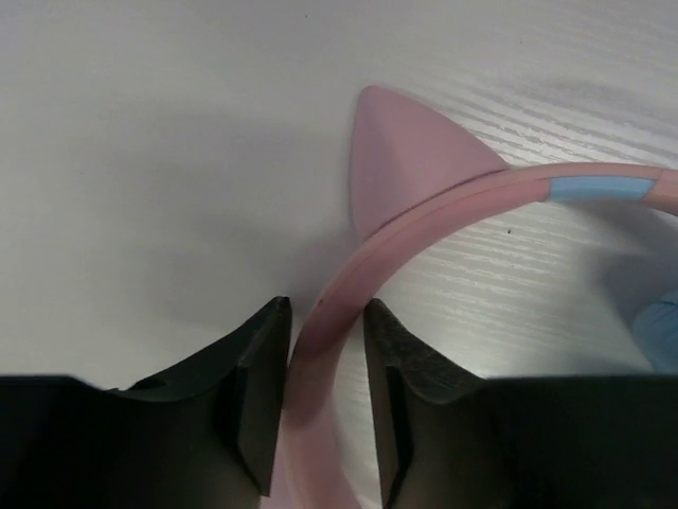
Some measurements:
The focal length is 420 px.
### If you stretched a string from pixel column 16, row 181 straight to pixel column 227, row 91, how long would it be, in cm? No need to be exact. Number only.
9

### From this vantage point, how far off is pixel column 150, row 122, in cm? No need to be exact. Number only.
14

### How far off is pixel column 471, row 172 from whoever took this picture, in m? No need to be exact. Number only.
0.13

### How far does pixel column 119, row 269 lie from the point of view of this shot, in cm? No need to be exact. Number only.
15

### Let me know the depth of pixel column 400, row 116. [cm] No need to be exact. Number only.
13

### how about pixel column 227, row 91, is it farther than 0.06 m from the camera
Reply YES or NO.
YES

